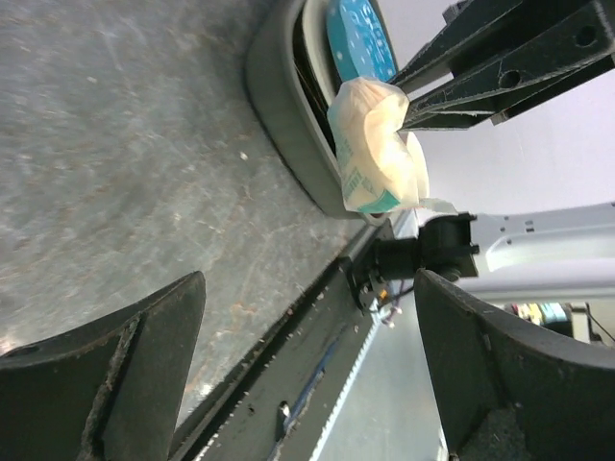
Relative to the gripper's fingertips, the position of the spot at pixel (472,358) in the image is lower.
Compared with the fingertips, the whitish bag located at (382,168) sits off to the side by 0.037 metres to the right.
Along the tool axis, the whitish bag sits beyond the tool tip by 0.063 metres.
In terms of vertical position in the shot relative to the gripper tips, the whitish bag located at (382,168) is further up.
